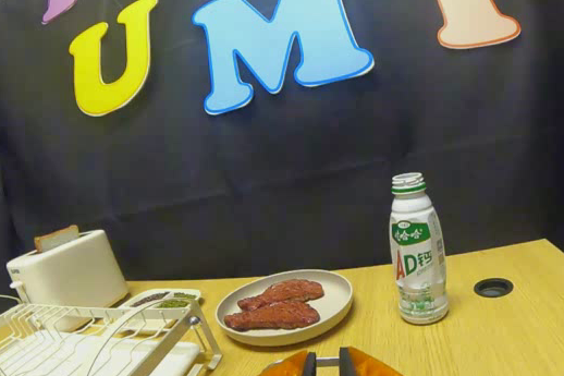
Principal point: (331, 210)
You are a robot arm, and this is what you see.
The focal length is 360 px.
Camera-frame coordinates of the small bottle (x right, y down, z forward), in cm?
[9.5, 5.0, 37.5]
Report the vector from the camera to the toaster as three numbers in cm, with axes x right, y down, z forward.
[-47.3, 11.8, 51.2]
